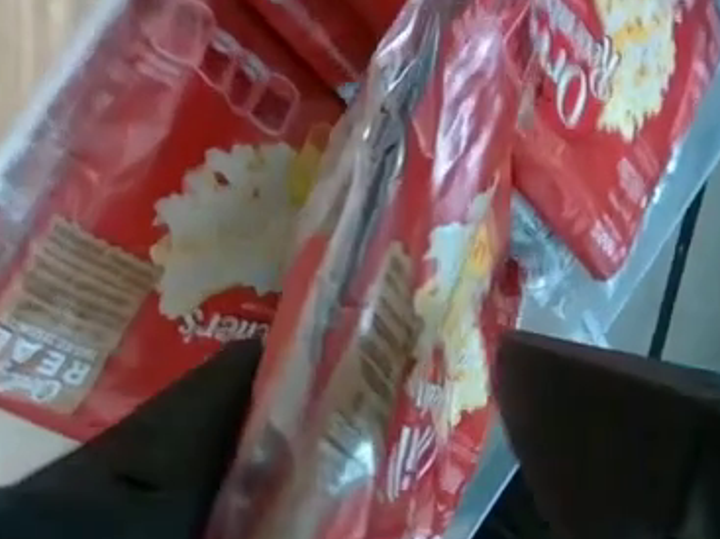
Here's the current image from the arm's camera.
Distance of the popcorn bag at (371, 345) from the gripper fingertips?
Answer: about 11 mm
